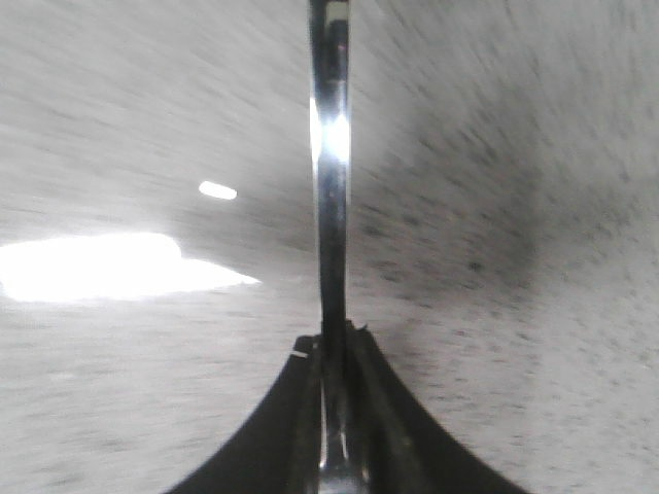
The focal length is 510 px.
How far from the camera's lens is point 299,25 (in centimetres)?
16.2

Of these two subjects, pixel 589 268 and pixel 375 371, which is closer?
pixel 375 371

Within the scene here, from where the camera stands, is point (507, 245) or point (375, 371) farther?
point (507, 245)

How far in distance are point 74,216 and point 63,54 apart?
0.171 ft

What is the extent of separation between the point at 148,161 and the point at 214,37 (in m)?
0.04

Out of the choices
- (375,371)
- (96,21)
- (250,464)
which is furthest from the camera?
(96,21)

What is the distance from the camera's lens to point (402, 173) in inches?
6.82

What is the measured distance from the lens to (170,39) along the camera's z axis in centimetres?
16.1

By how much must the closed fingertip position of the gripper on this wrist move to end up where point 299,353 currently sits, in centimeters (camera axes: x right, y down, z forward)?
(-0.8, -0.8, -1.4)

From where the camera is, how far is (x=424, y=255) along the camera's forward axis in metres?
0.18

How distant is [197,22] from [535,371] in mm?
169

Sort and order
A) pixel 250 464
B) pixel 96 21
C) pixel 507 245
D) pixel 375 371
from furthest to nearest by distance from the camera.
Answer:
pixel 507 245, pixel 96 21, pixel 375 371, pixel 250 464

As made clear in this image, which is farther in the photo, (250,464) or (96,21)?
(96,21)

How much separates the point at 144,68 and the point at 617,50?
0.15m

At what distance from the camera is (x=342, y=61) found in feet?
0.27

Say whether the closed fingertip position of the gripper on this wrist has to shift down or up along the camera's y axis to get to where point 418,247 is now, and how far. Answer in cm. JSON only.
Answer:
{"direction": "up", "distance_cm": 2.8}

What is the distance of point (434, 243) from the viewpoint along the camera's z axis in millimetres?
178

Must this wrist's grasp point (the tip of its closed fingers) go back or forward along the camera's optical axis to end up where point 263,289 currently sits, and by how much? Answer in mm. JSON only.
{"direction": "forward", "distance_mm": 64}

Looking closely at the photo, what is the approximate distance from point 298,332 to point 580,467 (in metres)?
0.12

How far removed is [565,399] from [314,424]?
14.6 cm

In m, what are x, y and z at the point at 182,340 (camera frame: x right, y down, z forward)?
(-0.052, 0.038, 0.183)

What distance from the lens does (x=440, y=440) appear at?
0.237 feet

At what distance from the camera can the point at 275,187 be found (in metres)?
0.17

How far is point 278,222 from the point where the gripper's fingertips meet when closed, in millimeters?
72

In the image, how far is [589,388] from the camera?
0.19m

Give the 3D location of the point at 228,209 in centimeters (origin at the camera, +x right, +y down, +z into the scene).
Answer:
(-3.4, -0.9, 17.4)

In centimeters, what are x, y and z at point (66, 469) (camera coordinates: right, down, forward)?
(-9.7, 8.8, 19.2)
